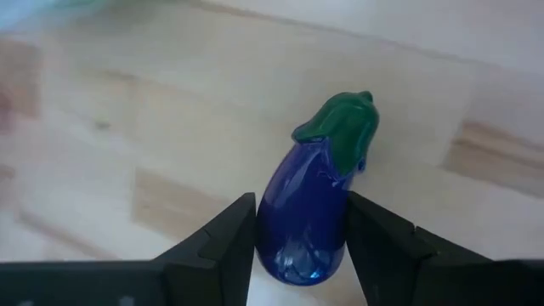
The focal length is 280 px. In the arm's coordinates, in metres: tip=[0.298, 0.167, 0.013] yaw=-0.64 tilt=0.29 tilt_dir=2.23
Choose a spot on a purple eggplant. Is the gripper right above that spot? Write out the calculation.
Purple eggplant: at (310, 200)
Where the gripper would land: (299, 202)
Offset right in the picture ≈ 0.007 m
Offset up in the picture ≈ 0.009 m
Picture right, in the arm's axes = (cos(yaw), sin(yaw)) = (cos(-0.64), sin(-0.64)) = (0.802, -0.597)
Picture up, in the arm's axes = (-sin(yaw), cos(yaw)) = (0.597, 0.802)
Move = offset right · picture right + offset up · picture up = 0.007 · (0.802, -0.597) + 0.009 · (0.597, 0.802) = (0.011, 0.003) m
Target = tip + move = (0.298, 0.167) + (0.011, 0.003) = (0.309, 0.170) m
Distance to move = √(0.011² + 0.003²) = 0.011 m
Lined up (within 0.02 m)? 0.011 < 0.02, so yes
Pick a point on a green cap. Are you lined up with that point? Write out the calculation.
Green cap: at (341, 127)
Where the gripper would land: (299, 202)
Offset right in the picture ≈ 0.015 m
Offset up in the picture ≈ 0.032 m
Picture right, in the arm's axes = (cos(yaw), sin(yaw)) = (cos(-0.64), sin(-0.64)) = (0.802, -0.597)
Picture up, in the arm's axes = (-sin(yaw), cos(yaw)) = (0.597, 0.802)
Move = offset right · picture right + offset up · picture up = 0.015 · (0.802, -0.597) + 0.032 · (0.597, 0.802) = (0.031, 0.017) m
Target = tip + move = (0.298, 0.167) + (0.031, 0.017) = (0.329, 0.184) m
Distance to move = √(0.031² + 0.017²) = 0.035 m
Lined up (within 0.02 m)? 0.035 ≥ 0.02, so no
